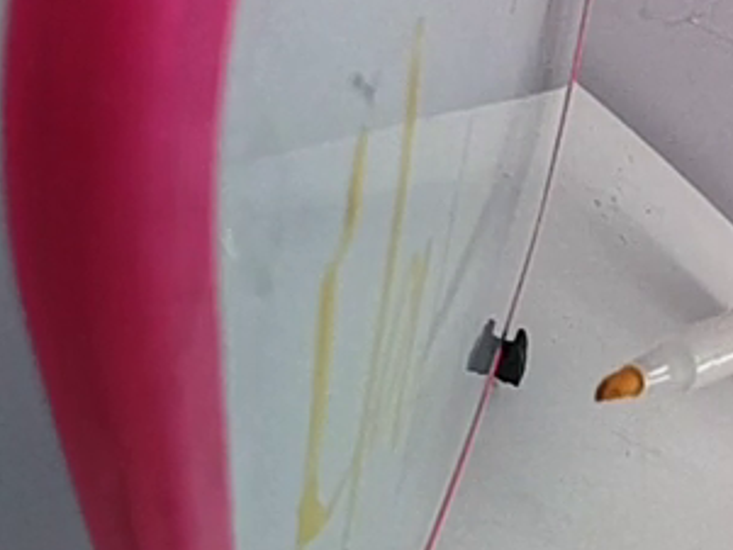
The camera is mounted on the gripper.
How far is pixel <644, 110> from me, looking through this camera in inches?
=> around 30.1 inches
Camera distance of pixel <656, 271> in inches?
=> around 23.8 inches
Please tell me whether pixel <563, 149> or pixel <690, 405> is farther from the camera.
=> pixel <563, 149>
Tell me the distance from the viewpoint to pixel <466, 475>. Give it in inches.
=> around 15.4 inches
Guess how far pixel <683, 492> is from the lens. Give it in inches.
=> around 18.5 inches
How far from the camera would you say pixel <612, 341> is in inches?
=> around 20.4 inches
